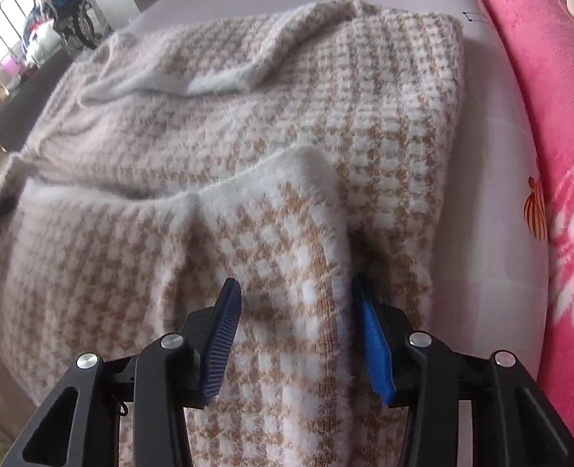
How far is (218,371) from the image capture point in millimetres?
84

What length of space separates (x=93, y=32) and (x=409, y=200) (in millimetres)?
2218

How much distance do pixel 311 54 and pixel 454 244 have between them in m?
0.152

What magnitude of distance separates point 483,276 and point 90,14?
7.472ft

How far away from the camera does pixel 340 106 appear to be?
0.153m

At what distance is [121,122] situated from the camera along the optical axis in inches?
7.30

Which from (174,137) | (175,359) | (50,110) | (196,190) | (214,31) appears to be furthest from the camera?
(50,110)

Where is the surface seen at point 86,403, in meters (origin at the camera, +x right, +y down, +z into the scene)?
(-0.049, 0.042, 0.052)

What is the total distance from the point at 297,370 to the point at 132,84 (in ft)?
0.782

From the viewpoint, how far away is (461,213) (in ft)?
0.421

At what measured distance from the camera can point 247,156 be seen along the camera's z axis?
143 mm

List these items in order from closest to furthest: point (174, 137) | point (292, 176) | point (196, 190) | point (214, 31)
point (292, 176) → point (196, 190) → point (174, 137) → point (214, 31)

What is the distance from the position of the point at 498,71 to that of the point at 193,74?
23.5cm

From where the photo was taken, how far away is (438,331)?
11.3 cm

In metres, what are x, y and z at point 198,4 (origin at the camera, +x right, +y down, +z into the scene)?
(-0.149, -0.371, 0.371)

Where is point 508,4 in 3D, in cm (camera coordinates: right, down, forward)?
(25.0, -25.1, 19.0)

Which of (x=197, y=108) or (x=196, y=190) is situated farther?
(x=197, y=108)

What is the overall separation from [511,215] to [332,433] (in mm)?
131

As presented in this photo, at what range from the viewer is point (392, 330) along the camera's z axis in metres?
0.084

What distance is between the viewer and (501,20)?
0.641 ft

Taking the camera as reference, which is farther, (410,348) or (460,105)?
(460,105)

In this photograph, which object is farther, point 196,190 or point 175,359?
point 196,190

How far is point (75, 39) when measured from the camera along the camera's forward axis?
1274 millimetres
